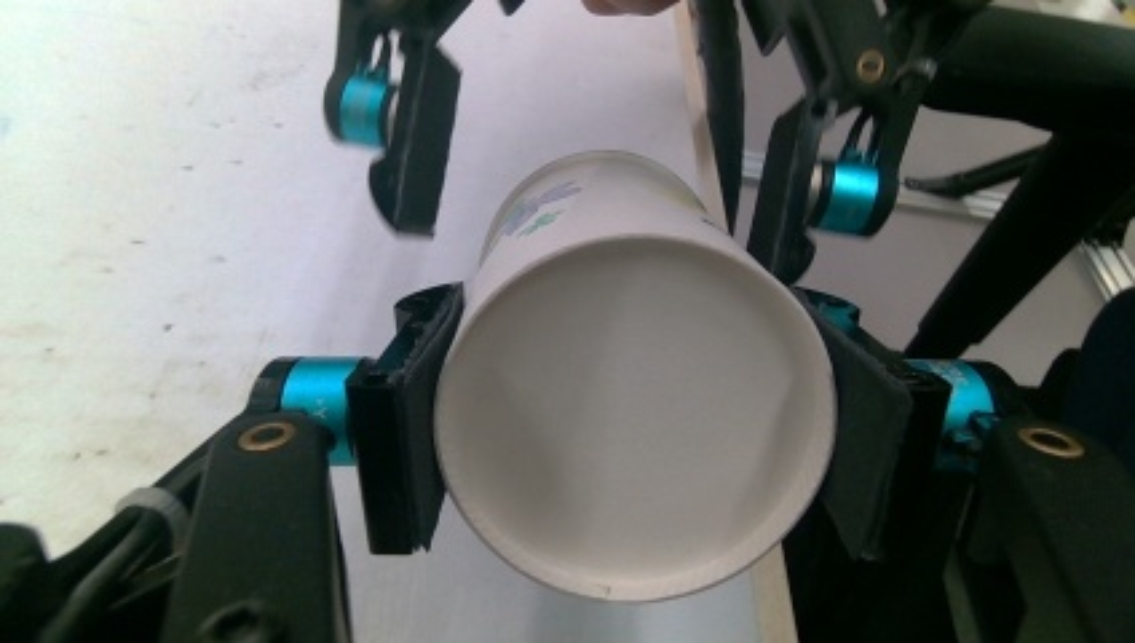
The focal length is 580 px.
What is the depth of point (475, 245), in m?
0.24
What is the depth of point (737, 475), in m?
0.08
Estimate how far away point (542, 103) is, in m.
0.29
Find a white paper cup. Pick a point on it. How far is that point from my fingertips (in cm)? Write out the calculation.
Where the fingertips would meet: at (621, 352), depth ≈ 11.2 cm
White paper cup: at (635, 397), depth ≈ 7.7 cm
Forward = object depth - fingertip depth = 7.7 - 11.2 = -3.5 cm
Right of the fingertips ≈ -0.1 cm
Down from the fingertips ≈ 0.4 cm
Distance = sqrt(forward^2 + right^2 + down^2) = sqrt((-3.5)^2 + (-0.1)^2 + 0.4^2) = 3.5 cm
